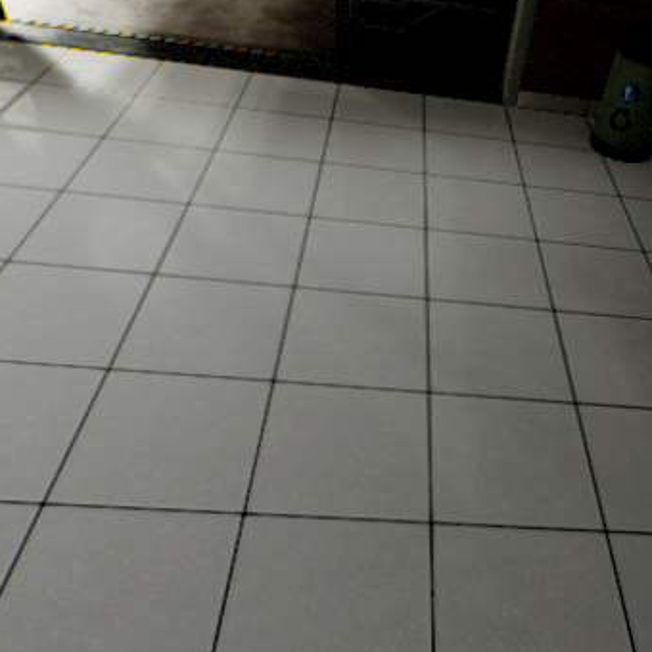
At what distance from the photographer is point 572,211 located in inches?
115

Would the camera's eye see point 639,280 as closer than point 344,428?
No

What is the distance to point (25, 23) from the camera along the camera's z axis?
14.2 feet

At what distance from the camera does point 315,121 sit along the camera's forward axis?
11.6 feet

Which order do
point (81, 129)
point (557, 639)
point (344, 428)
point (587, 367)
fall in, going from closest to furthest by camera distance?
point (557, 639)
point (344, 428)
point (587, 367)
point (81, 129)

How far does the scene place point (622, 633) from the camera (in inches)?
52.4

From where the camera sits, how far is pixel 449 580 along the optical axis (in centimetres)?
147

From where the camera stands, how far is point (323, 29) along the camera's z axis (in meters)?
4.60

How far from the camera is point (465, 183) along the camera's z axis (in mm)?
3082

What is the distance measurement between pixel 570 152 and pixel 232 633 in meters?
3.06

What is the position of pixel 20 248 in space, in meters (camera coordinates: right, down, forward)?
(-1.08, -0.25, 2.56)

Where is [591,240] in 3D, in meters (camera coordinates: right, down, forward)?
(1.22, -0.39, 2.72)

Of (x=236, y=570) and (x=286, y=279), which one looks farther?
(x=286, y=279)

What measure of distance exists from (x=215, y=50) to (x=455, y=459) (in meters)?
3.31

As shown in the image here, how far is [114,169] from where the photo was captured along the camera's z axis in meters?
3.04

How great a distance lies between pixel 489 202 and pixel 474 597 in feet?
6.63

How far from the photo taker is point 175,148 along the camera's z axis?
10.5ft

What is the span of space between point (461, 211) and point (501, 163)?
583mm

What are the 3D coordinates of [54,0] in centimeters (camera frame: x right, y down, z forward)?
(-163, -199, 463)

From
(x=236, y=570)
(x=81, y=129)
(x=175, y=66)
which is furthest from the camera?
(x=175, y=66)

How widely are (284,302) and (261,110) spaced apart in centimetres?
164

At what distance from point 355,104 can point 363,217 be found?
3.94 ft

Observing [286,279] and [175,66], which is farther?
[175,66]
